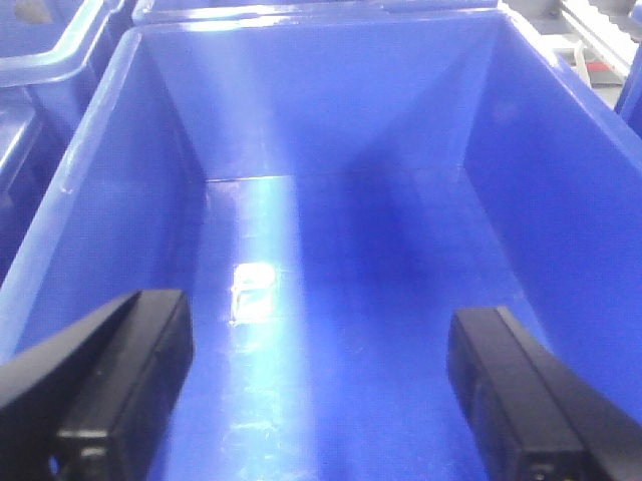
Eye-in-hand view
Between the surface at x=443, y=50 and the surface at x=395, y=458, how far is it?
Approx. 35 cm

How much greater is the camera distance to the surface at x=443, y=50 than to the surface at x=627, y=148?
Approx. 16 cm

Would the surface at x=336, y=176 be farther from the viewpoint than the surface at x=105, y=247? Return a boolean.
True

Does the surface at x=623, y=274 fall at a range of less than 15 cm from the camera? Return a boolean.
False

Depth reading at the surface at x=395, y=458?
Approx. 33 cm

